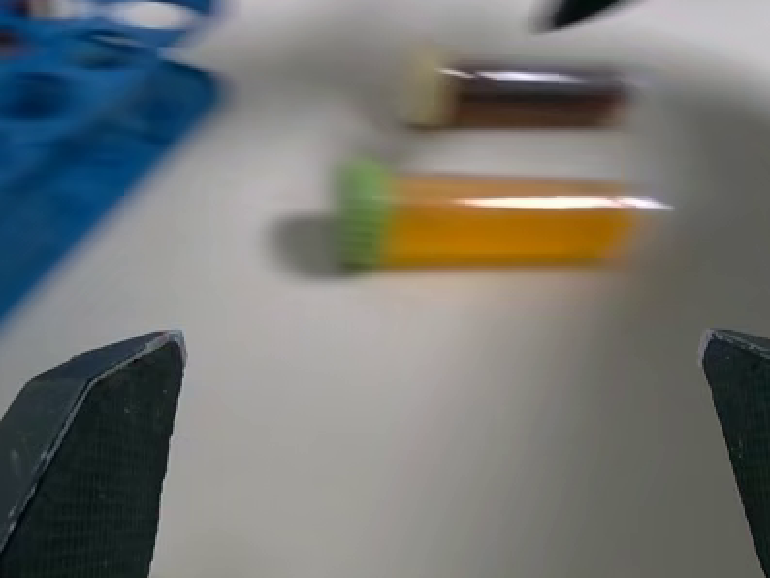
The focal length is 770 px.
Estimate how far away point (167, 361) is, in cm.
9.4
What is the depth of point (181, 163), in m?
0.28
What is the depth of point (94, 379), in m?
0.07
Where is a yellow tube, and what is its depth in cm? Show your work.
Location: (404, 220)
Edges: (502, 179), (502, 264)
Size in the image = 264 − 179 = 85 px
True size ≈ 2.9 cm
Depth = focal length × true size / size in the image = 770 × 2.9 / 85 = 26.3 cm
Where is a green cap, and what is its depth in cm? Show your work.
Location: (361, 177)
Edges: (364, 160), (364, 268)
Size in the image = 268 − 160 = 108 px
True size ≈ 3.4 cm
Depth = focal length × true size / size in the image = 770 × 3.4 / 108 = 24.2 cm
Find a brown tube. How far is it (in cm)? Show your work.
Location: (456, 94)
Edges: (516, 64), (516, 127)
Size in the image = 127 − 64 = 63 px
True size ≈ 2.6 cm
Depth = focal length × true size / size in the image = 770 × 2.6 / 63 = 31.8 cm
